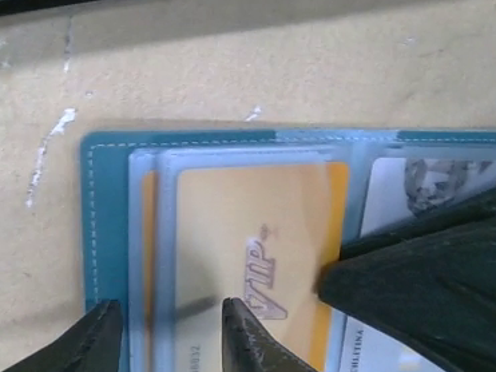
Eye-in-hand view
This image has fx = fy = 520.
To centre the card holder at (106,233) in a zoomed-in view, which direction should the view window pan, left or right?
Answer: left
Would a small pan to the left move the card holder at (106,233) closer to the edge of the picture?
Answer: no
